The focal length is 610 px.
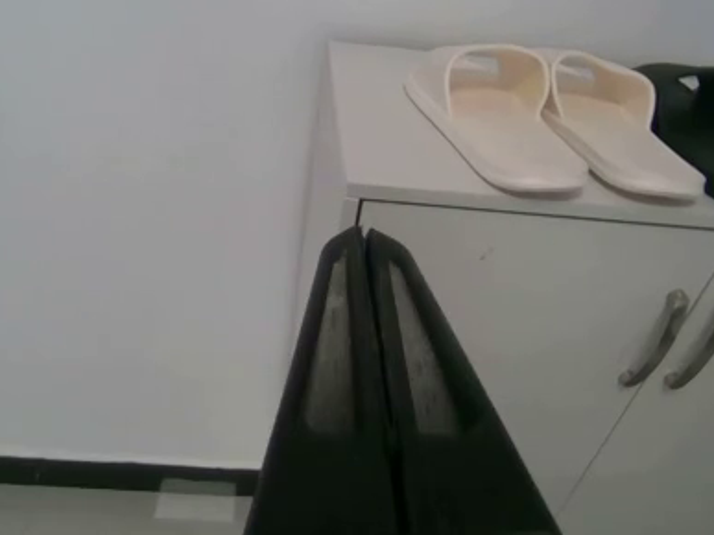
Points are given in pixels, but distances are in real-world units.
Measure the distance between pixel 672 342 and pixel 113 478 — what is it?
0.60 m

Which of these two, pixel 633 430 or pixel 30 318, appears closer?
pixel 633 430

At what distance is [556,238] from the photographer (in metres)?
0.29

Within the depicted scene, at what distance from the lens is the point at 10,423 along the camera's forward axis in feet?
2.02

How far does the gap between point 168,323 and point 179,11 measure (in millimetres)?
282

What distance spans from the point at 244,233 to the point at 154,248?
0.264 feet

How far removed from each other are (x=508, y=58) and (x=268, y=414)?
45.9cm

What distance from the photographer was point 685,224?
11.75 inches

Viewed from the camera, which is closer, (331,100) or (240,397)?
(331,100)

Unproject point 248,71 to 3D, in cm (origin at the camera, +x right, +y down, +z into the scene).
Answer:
(-8.1, -14.6, 43.8)

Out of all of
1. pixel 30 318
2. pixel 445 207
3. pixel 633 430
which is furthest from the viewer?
pixel 30 318

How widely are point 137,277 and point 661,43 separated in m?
0.47

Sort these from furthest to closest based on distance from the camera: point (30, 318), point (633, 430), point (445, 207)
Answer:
point (30, 318) → point (633, 430) → point (445, 207)

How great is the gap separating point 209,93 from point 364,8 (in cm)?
12.9

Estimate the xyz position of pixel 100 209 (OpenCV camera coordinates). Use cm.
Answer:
(-21.5, -4.9, 48.4)

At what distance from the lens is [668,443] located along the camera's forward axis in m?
0.41

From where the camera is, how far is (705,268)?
1.036ft

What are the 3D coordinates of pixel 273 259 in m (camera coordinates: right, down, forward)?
(-0.075, -0.008, 0.530)

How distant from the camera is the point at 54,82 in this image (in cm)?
42.2

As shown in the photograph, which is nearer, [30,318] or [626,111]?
[626,111]

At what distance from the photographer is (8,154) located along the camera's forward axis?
0.45 metres

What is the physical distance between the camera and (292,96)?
452mm

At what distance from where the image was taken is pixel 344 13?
0.43 m
